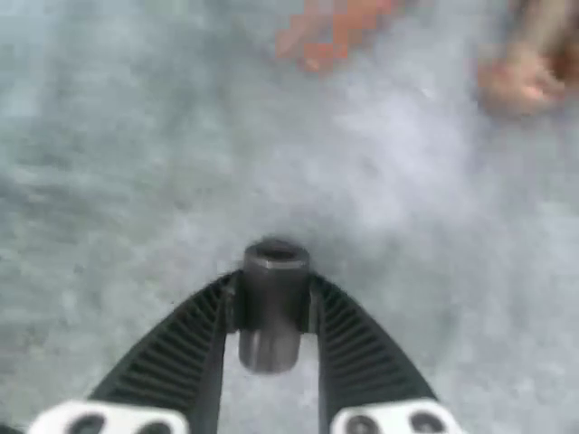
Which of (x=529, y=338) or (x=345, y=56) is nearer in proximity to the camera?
(x=345, y=56)

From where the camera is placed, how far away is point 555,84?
10.4 centimetres

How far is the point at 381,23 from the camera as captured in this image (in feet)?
0.332

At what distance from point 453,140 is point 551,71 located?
0.028 metres

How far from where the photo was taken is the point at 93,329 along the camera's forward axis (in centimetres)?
13.2

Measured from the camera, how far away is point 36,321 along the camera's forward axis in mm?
132

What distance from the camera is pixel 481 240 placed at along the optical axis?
0.383ft

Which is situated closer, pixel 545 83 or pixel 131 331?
pixel 545 83

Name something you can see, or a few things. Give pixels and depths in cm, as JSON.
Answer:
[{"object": "dark sleeve", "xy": [270, 316], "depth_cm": 11.0}]

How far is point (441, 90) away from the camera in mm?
105

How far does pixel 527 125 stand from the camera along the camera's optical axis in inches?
4.23

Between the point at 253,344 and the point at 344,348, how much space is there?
0.104 ft

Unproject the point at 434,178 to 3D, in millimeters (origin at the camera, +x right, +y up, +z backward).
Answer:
(37, 11, -112)

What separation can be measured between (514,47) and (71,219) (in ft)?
0.423

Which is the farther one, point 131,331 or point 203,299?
point 131,331

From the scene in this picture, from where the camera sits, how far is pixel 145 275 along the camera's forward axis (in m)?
0.125

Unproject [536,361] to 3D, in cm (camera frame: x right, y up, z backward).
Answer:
(7.5, -4.5, -12.9)

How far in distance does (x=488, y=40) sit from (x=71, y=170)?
116 millimetres
